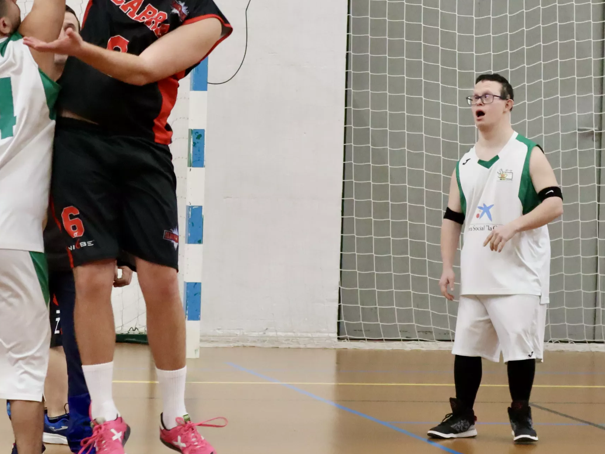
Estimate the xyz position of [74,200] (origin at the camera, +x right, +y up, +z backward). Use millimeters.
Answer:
(-762, 90, -8705)

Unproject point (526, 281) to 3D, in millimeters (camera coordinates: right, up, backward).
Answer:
(1075, -263, -12603)

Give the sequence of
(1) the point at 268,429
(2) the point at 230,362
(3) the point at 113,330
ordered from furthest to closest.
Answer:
(2) the point at 230,362
(1) the point at 268,429
(3) the point at 113,330

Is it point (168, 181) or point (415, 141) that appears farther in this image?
point (415, 141)

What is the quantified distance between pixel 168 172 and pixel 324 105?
35.6 feet

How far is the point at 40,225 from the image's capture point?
26.8 feet

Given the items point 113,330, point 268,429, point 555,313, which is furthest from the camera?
point 555,313

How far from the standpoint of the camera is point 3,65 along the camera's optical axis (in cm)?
807

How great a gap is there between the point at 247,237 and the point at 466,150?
2.00 meters

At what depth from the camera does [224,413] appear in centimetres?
1361

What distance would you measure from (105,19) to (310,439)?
3850 mm

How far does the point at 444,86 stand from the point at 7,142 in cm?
1260

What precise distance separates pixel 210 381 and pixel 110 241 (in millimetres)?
7169

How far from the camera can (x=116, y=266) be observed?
9.09m

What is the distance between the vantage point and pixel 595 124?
20.9m

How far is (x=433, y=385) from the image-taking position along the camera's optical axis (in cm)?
1642

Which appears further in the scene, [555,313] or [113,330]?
[555,313]

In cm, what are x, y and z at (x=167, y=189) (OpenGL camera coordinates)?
(-47, 13, -903)

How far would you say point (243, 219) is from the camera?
19638 millimetres

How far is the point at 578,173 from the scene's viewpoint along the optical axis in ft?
68.7

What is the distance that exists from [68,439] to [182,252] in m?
8.42

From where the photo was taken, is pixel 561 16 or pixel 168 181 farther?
pixel 561 16

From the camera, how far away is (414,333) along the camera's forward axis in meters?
20.3
